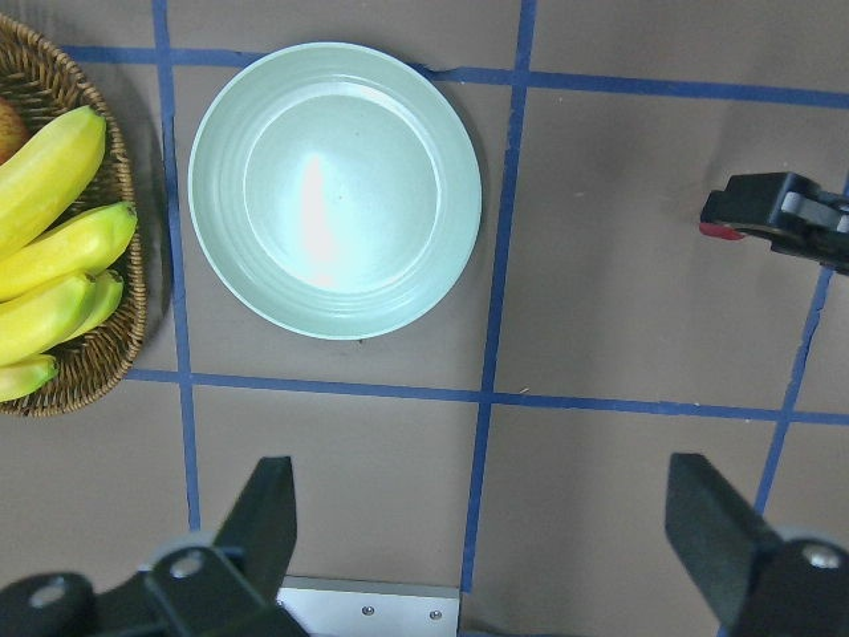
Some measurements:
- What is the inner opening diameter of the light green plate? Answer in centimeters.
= 18.6
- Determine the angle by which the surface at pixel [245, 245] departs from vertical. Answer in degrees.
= 62
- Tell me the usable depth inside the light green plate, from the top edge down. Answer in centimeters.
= 2.0
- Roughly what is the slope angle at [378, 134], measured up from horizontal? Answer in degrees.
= 2
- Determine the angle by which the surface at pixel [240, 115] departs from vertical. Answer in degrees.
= 59
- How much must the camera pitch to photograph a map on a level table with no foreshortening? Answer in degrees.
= 20
